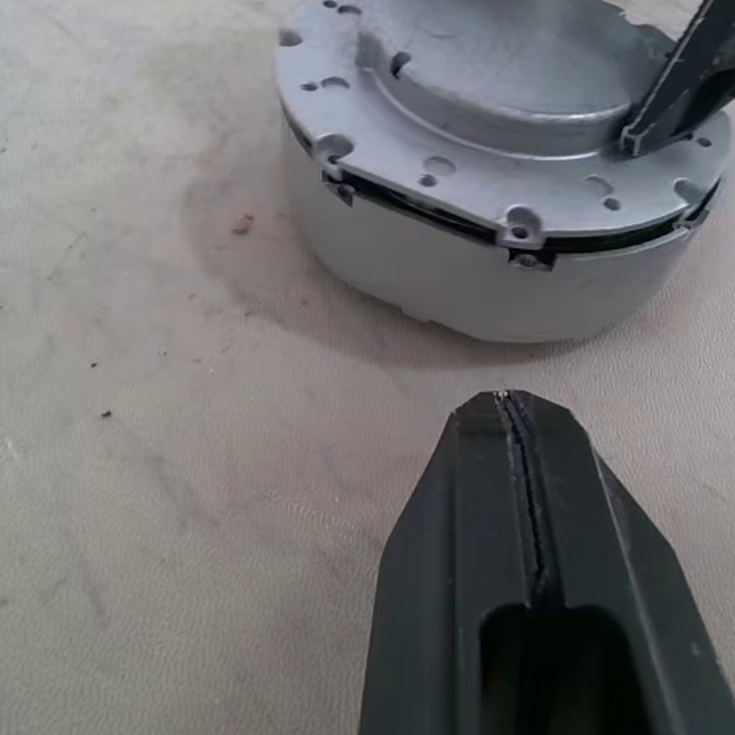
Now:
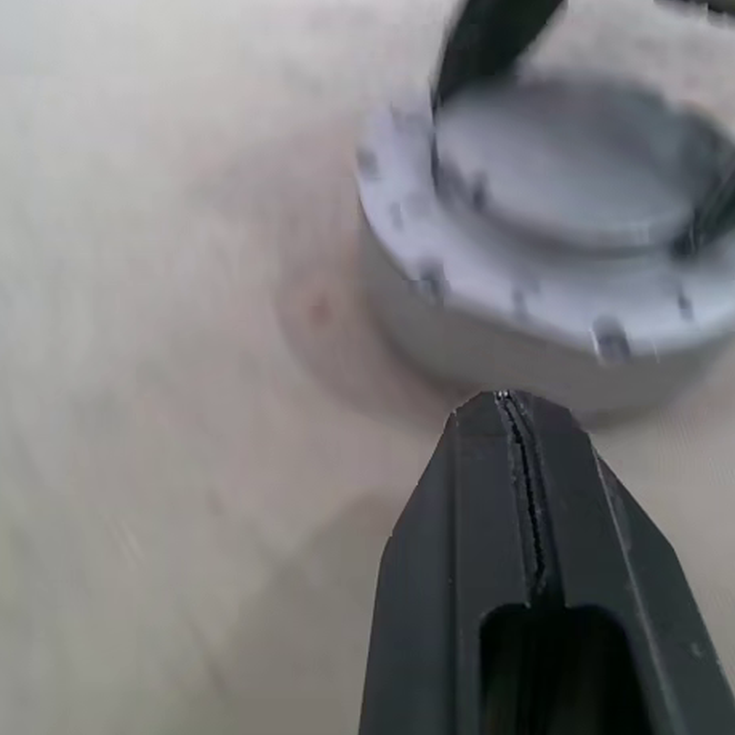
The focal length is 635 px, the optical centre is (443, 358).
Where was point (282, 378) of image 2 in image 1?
[194, 292]
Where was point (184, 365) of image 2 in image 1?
[86, 274]
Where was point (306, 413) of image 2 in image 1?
[217, 330]
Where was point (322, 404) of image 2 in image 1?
[236, 321]
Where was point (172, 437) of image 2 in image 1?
[64, 346]
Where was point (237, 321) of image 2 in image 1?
[150, 231]
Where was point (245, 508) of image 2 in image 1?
[140, 423]
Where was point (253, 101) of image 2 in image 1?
[190, 12]
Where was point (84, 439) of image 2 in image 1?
out of view
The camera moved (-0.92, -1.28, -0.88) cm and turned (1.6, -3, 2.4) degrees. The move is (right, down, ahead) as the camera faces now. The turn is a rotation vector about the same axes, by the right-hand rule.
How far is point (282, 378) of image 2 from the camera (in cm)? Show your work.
In image 1: (194, 292)
Lens distortion: small
Corrected for the turn = (194, 292) rotated by (-1.6, 3, -2.4) degrees = (230, 321)
Shift in y = 321 - 378 = -57 px
Pixels from centre = 321 - 358 = -37 px
Depth = (focal length × move down - pixels from centre × move ahead) / shift = (635 × (-1.28) - (-37) × (-0.88)) / (-57) = (-812.8 - 32.56) / (-57) = -845.36 / (-57) = 14.8 cm
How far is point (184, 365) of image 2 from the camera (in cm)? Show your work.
In image 1: (86, 274)
Lens distortion: small
Corrected for the turn = (86, 274) rotated by (-1.6, 3, -2.4) degrees = (127, 308)
Shift in x = 127 - 184 = -57 px
Pixels from centre = 127 - 443 = -316 px
Depth = (focal length × move right - pixels from centre × move ahead) / shift = (635 × (-0.92) - (-316) × (-0.88)) / (-57) = (-584.2 - 278.08) / (-57) = -862.28 / (-57) = 15.1 cm
